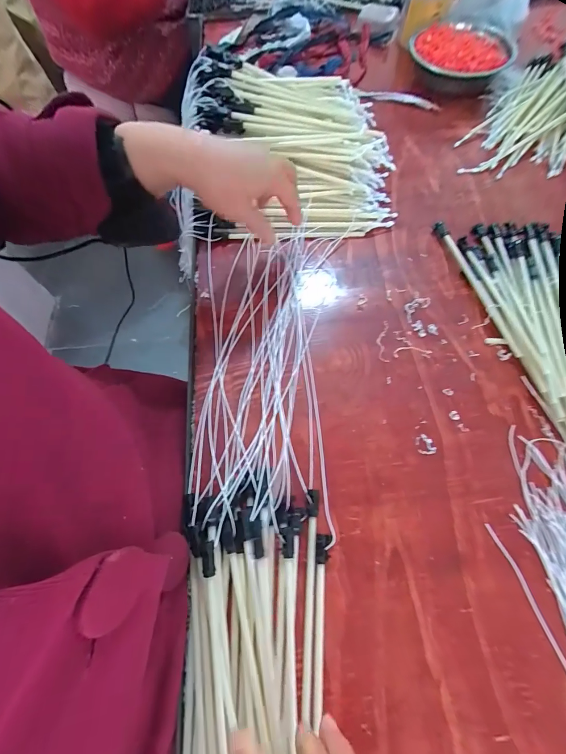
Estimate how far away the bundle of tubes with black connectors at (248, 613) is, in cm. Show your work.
Endpoints: (265, 478), (262, 745)
True size ≈ 20.0 cm
Size in the image = √((265 − 262)² + (745 − 478)²) = 267 px
Focal length ≈ 330 px
Distance from the camera = focal length × true size / size in the image = 330 × 20.0 / 267 = 24.7 cm
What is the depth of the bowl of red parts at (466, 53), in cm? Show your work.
Endpoints: (409, 50), (512, 53)
True size ≈ 17.4 cm
Size in the image = √((512 − 409)² + (53 − 50)²) = 103 px
Distance from the camera = focal length × true size / size in the image = 330 × 17.4 / 103 = 55.7 cm
